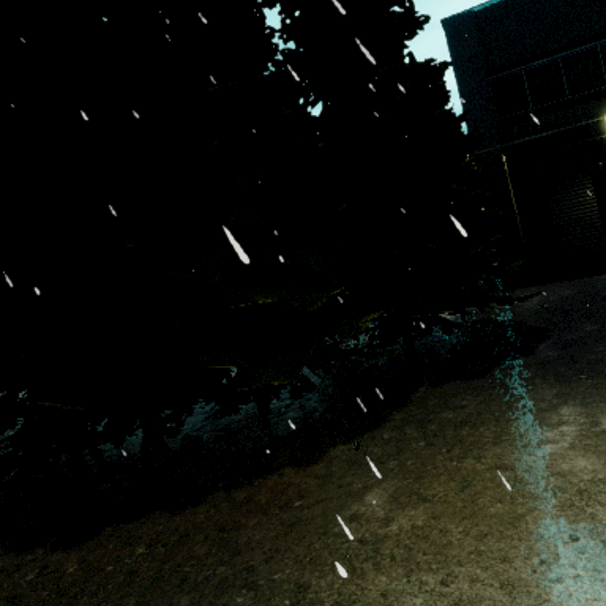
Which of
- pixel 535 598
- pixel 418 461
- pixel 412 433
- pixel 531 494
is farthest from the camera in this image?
pixel 412 433

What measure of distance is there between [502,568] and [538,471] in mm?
1810

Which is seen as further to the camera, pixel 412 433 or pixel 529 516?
pixel 412 433

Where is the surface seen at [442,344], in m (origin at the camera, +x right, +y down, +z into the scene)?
(3.50, 0.99, 13.13)

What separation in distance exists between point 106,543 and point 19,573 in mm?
1062

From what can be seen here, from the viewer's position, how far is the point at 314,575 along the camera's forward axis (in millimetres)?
5293

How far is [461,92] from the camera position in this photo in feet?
59.0

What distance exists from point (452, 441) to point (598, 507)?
234 centimetres

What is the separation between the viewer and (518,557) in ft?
16.1

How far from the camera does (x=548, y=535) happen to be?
5.13 m

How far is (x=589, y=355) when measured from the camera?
9.86 metres

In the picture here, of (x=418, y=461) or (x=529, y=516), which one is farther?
(x=418, y=461)

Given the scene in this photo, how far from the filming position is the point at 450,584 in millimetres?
4771

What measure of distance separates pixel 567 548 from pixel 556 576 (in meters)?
0.40

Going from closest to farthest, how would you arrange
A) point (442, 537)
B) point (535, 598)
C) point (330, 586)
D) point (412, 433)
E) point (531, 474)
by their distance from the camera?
point (535, 598) → point (330, 586) → point (442, 537) → point (531, 474) → point (412, 433)

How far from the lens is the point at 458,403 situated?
8959 mm

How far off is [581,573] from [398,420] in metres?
4.29

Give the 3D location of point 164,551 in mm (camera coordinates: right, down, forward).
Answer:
(-1677, 2948, 6331)

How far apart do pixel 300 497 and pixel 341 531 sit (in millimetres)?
1061

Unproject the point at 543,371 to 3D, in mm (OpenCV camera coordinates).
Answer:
(4352, 1189, 9565)

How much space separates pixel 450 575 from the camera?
4.89m

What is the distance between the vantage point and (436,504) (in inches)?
239
